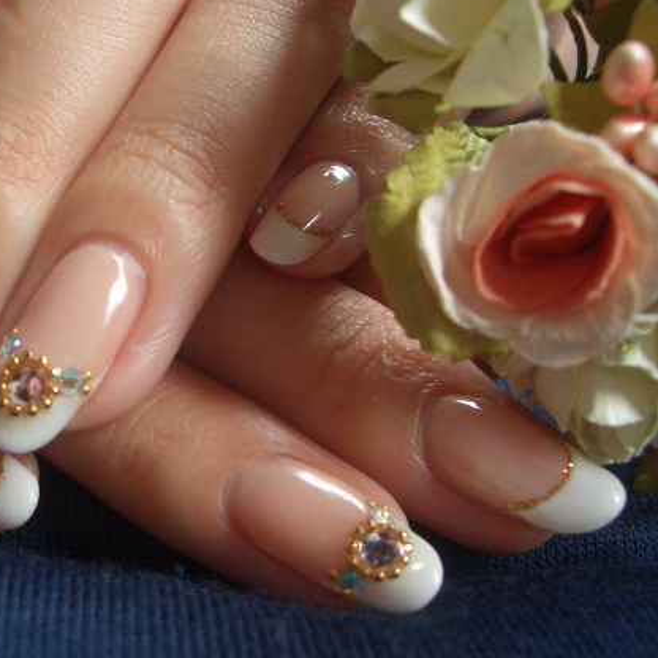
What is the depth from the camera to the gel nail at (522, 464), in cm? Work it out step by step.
Edge pixels: (423, 419), (618, 517)
Actual size across the line of sight ≈ 2.4 cm
Apparent size = √((618 − 423)² + (517 − 419)²) = 218 px
Focal length ≈ 1020 px
Depth = focal length × actual size ÷ apparent size = 1020 × 2.4 ÷ 218 = 11.2 cm
